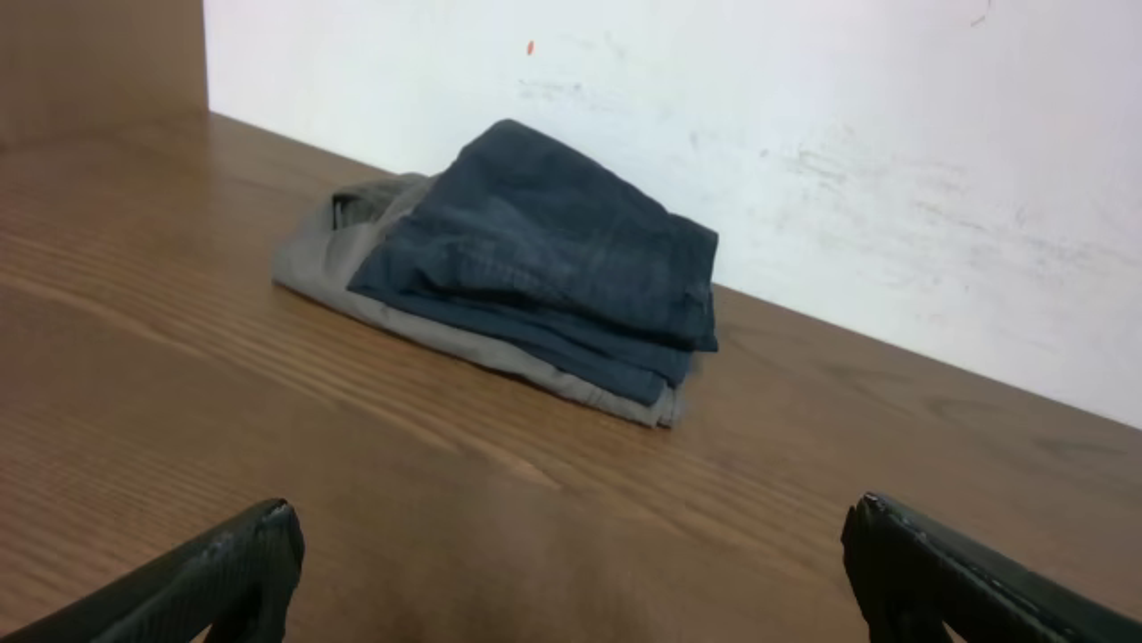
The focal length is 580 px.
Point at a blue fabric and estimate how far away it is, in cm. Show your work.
Position in the image: (537, 256)
Edge pixels: (421, 201), (712, 315)
Size in pixels = √((712 − 421)² + (315 − 201)²) = 313 px
Actual size ≈ 22.9 cm
Depth = focal length × actual size / size in pixels = 580 × 22.9 / 313 = 42.4 cm
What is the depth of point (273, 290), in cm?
40.6
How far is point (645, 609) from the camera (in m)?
0.275
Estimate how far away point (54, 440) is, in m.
0.269
